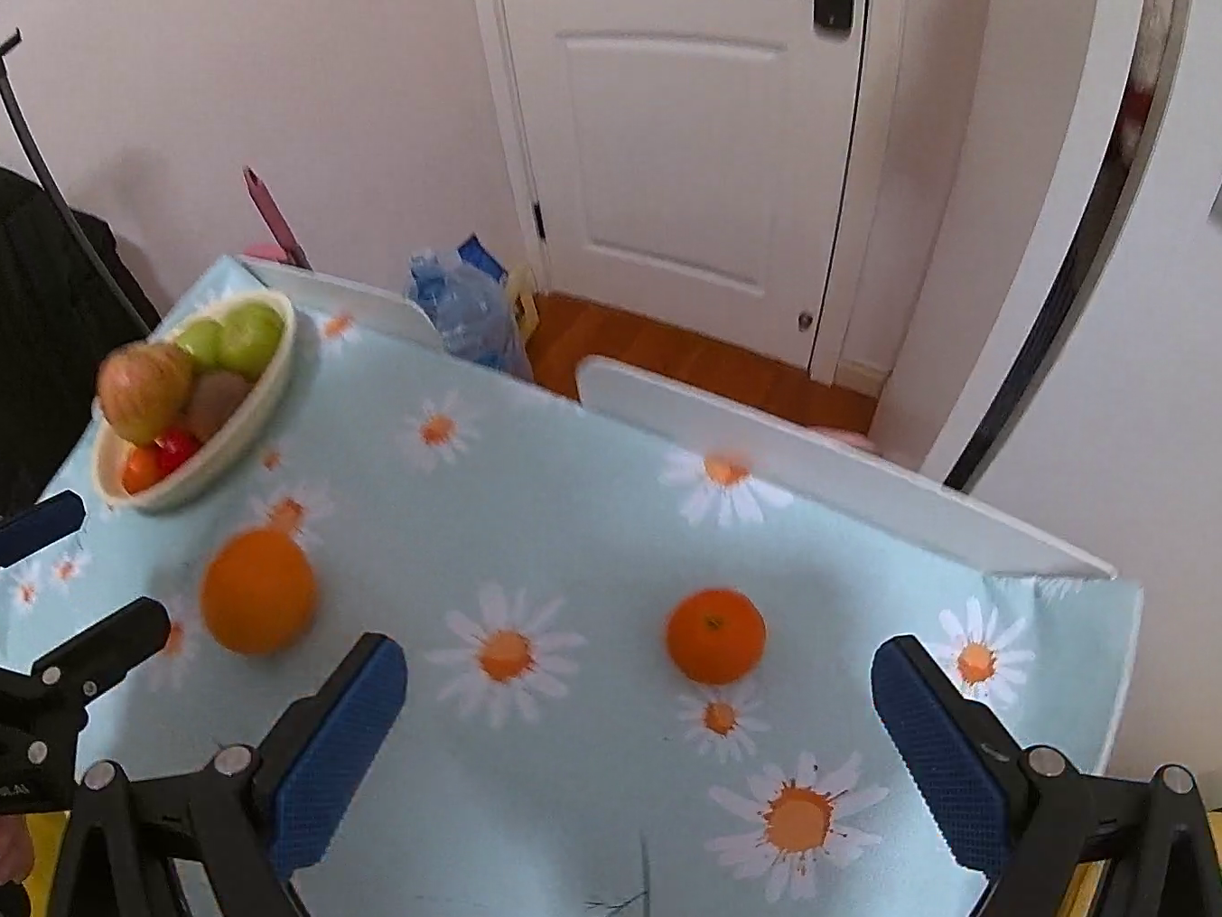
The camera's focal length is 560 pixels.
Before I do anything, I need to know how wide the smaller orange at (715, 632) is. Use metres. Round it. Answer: 0.04 m
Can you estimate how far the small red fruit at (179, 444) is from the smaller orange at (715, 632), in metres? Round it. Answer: 0.32 m
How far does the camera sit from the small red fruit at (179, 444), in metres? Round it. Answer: 0.26 m
